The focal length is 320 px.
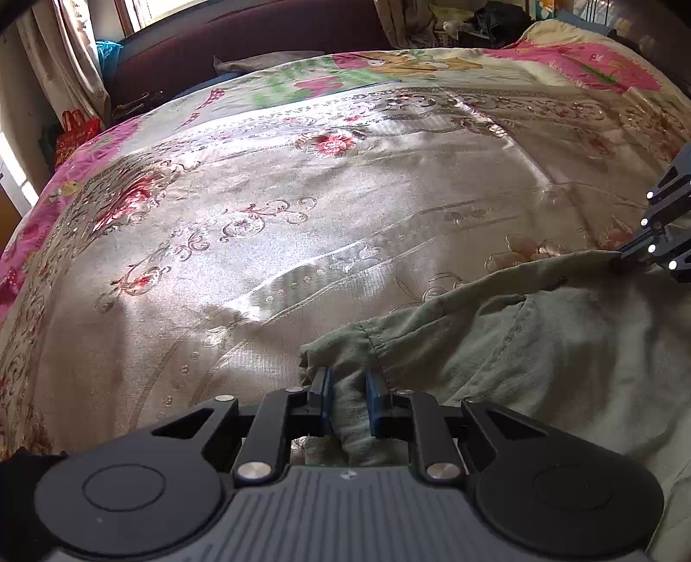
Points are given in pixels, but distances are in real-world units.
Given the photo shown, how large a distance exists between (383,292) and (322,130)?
0.905 ft

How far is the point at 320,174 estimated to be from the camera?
299mm

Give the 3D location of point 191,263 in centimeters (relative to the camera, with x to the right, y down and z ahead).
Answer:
(-11.9, -2.9, 22.6)

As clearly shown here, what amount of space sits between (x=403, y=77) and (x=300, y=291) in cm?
54.4

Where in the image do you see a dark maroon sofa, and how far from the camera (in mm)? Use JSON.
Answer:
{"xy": [242, 48], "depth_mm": 1240}

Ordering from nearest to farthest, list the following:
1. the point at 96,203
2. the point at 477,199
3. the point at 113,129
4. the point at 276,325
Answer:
the point at 276,325 → the point at 477,199 → the point at 96,203 → the point at 113,129

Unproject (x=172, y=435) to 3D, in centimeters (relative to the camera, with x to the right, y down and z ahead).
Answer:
(-4.8, 3.7, 7.3)

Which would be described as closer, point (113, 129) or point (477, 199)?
point (477, 199)

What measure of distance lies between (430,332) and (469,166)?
21.1 cm

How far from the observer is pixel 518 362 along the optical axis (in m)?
0.145

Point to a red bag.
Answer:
(76, 130)

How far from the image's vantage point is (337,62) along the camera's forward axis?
65.8cm

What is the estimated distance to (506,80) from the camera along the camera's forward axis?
1.597 ft

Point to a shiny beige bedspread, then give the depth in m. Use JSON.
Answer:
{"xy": [302, 225], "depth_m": 0.251}

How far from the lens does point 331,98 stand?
45.8 cm

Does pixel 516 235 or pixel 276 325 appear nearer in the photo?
pixel 276 325

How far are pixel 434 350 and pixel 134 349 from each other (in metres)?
0.180

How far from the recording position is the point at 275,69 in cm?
68.1

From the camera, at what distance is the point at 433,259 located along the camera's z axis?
21.8 centimetres

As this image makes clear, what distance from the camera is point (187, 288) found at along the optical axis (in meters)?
0.207
